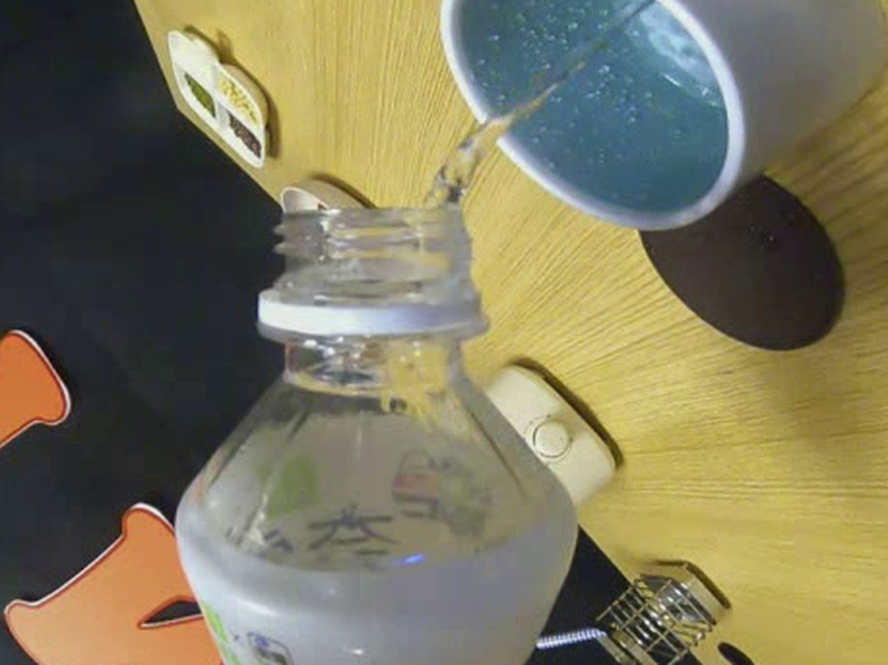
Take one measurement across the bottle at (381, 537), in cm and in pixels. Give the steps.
Real size ≈ 5.7 cm
Endpoints: (188, 578), (570, 498)
Apparent size = √((570 − 188)² + (578 − 498)²) = 390 px
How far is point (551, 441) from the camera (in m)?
0.413
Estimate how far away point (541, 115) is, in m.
0.153
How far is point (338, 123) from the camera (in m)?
0.376
